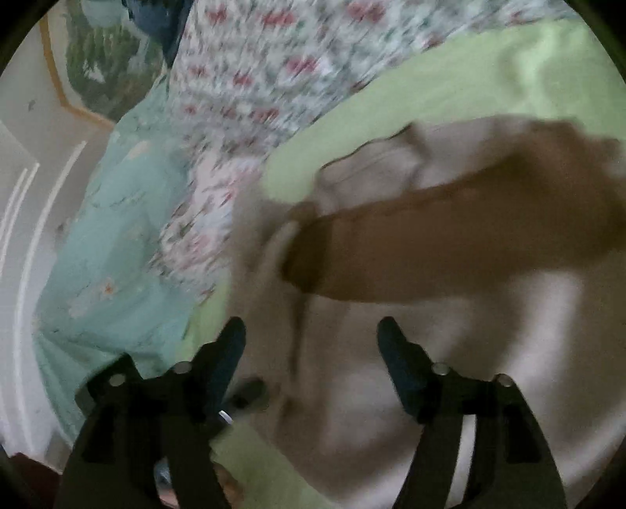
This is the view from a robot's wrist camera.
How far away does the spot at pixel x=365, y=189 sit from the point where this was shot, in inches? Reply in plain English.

Roughly 9.5 in.

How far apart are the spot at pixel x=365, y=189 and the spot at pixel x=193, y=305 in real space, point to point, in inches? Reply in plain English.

I'd say 23.5 in.

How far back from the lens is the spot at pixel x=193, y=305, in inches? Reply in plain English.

I'd estimate 24.8 in.

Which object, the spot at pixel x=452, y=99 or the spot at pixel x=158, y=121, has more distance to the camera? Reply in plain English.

I'd go with the spot at pixel x=158, y=121.

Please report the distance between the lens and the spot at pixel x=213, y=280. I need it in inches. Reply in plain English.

Estimated at 23.6 in.

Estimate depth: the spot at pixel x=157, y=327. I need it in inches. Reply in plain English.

About 21.9 in from the camera.

